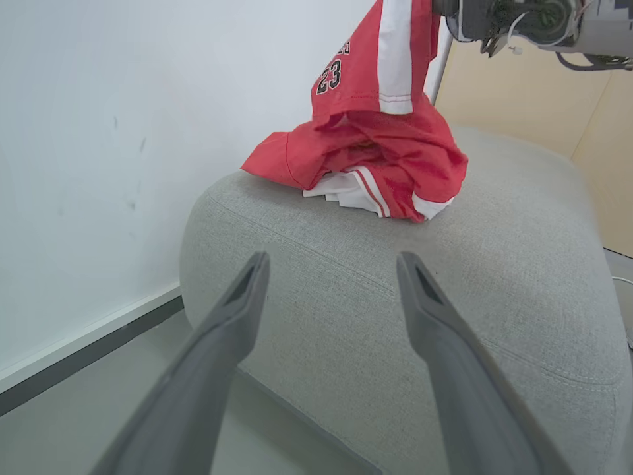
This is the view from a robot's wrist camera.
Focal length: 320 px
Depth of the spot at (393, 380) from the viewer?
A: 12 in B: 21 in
A
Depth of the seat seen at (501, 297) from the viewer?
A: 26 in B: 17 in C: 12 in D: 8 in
C
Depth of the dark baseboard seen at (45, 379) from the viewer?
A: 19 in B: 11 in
A
